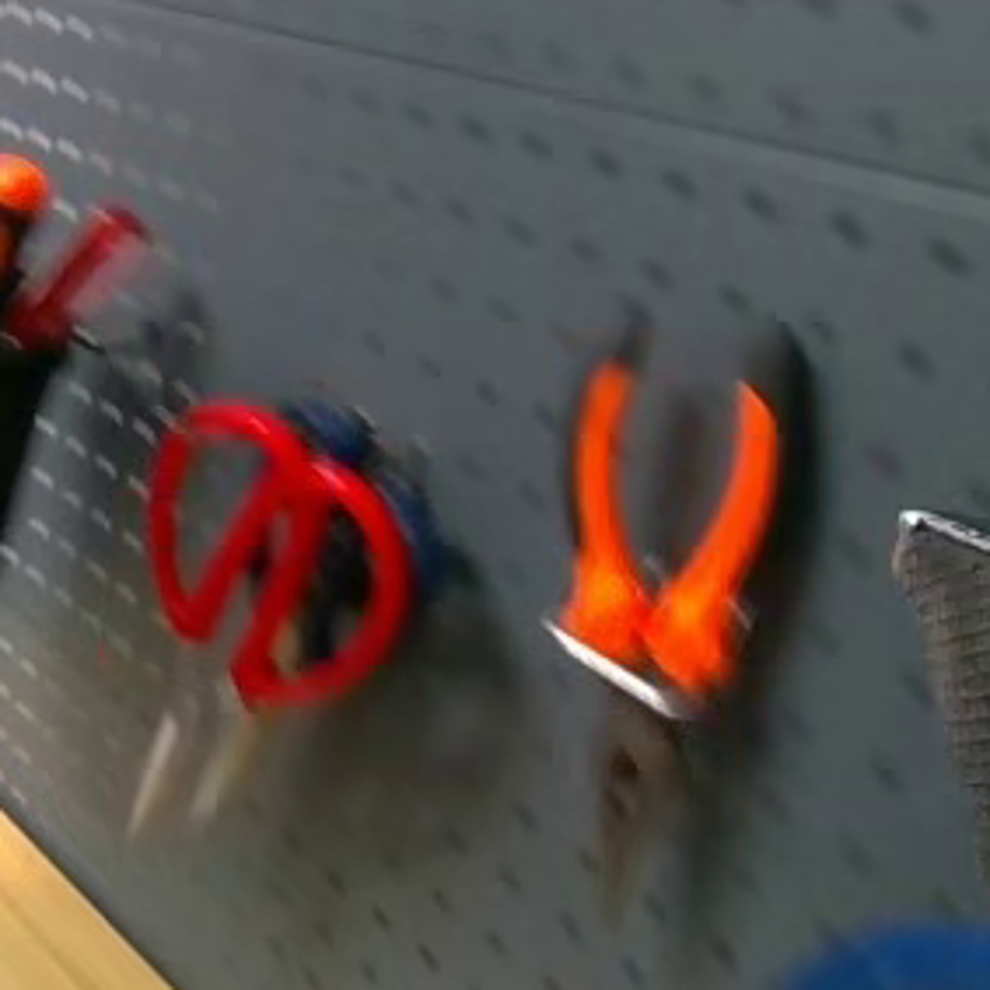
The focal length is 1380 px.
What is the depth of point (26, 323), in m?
0.50
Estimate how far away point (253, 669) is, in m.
0.45
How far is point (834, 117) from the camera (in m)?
0.32
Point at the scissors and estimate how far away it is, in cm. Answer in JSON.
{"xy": [309, 505], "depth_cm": 40.8}
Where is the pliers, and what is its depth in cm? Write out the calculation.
Pixel: (659, 645)
Edge pixels: (569, 603), (746, 626)
Apparent size = √((746 - 569)² + (626 - 603)²) = 178 px
Physical size ≈ 4.2 cm
Distance = focal length × physical size / apparent size = 1380 × 4.2 / 178 = 32.6 cm
